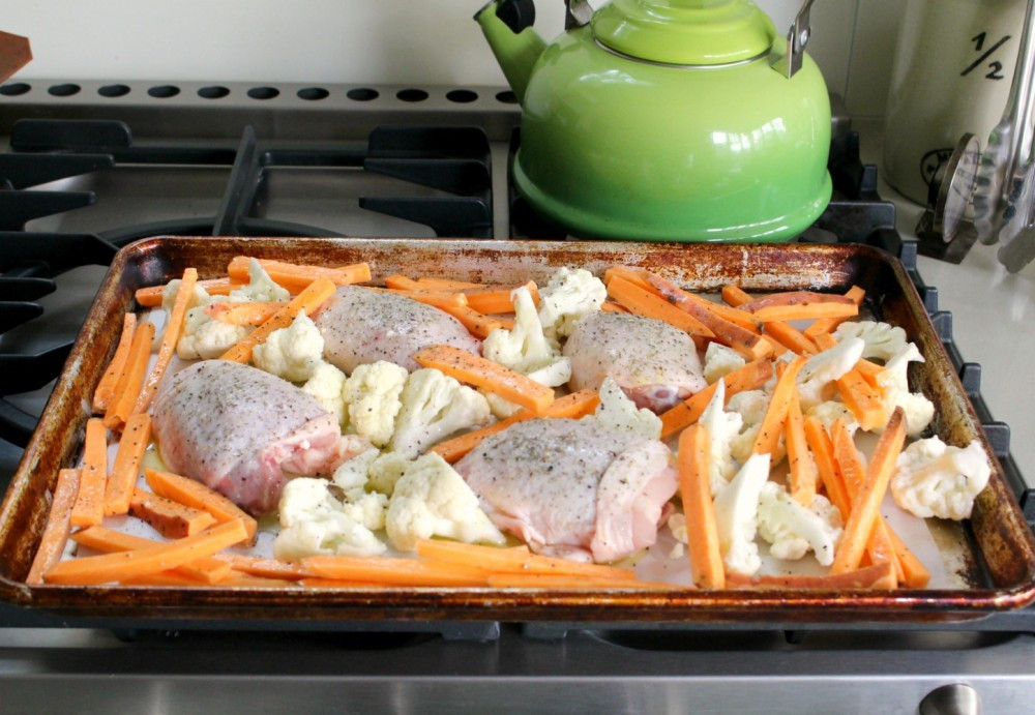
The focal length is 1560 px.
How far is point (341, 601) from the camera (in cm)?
64.2
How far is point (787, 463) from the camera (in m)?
0.76
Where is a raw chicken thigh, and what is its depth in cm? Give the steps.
Position in the image: (573, 485)
Edges: (455, 467), (667, 502)
Size in pixels = √((667 - 455)² + (502 - 467)²) = 215 px
Actual size ≈ 9.7 cm
Distance from the camera = focal length · actual size / size in pixels = 1560 · 9.7 / 215 = 70.4 cm
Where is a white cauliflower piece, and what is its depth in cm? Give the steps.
Position in the image: (741, 516)
Edges: (734, 570), (751, 455)
Size in pixels = √((751 - 734)² + (570 - 455)²) = 116 px
Actual size ≈ 5.2 cm
Distance from the camera = focal length · actual size / size in pixels = 1560 · 5.2 / 116 = 69.9 cm
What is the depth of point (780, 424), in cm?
75.2
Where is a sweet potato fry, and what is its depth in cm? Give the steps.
Position in the image: (145, 558)
Edges: (46, 581), (246, 533)
Size in pixels = √((246 - 46)² + (581 - 533)²) = 206 px
Actual size ≈ 8.9 cm
Distance from the camera = focal length · actual size / size in pixels = 1560 · 8.9 / 206 = 67.4 cm
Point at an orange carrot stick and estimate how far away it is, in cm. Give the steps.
Position in the image: (515, 560)
Edges: (416, 547), (636, 576)
Size in pixels = √((636 - 416)² + (576 - 547)²) = 222 px
Actual size ≈ 9.7 cm
Distance from the camera = focal length · actual size / size in pixels = 1560 · 9.7 / 222 = 68.2 cm
